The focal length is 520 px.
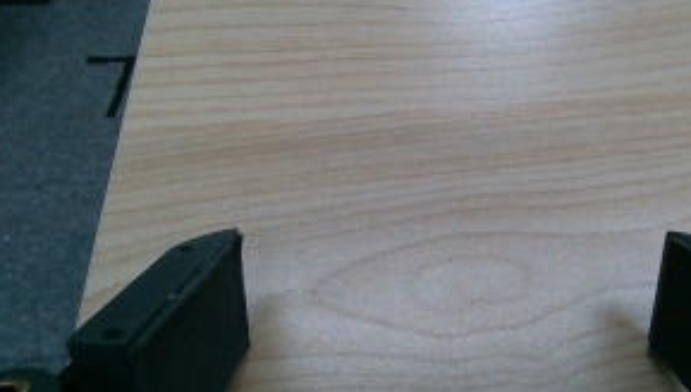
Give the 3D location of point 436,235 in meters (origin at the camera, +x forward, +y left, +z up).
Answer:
(0.112, -0.020, -0.009)

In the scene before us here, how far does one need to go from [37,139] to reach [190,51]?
1.202 m

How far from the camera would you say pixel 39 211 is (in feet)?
3.542

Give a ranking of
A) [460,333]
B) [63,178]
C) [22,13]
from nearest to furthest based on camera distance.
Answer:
[460,333] < [63,178] < [22,13]

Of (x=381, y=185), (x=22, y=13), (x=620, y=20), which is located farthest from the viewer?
(x=22, y=13)

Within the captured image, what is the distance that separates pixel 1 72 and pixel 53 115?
8.20 inches

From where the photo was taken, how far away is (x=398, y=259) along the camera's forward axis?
110mm

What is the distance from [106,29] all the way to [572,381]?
147.3cm

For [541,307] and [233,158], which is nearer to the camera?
[541,307]

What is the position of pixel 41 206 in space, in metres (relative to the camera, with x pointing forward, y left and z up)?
(1.086, 0.589, -0.024)

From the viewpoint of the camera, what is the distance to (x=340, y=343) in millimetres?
102

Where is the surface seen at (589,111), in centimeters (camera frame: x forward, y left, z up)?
(12.6, -6.1, 2.1)

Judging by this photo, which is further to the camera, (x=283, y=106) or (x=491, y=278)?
(x=283, y=106)

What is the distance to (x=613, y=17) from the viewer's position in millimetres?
143

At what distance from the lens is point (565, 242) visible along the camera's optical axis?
108 millimetres

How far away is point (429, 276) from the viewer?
0.351 ft

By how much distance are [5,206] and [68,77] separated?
346 millimetres

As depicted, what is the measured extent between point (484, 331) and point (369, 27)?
0.091 m

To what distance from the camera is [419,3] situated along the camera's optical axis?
0.500ft

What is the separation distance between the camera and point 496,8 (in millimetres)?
148

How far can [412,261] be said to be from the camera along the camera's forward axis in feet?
0.358

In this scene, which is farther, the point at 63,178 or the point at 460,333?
the point at 63,178
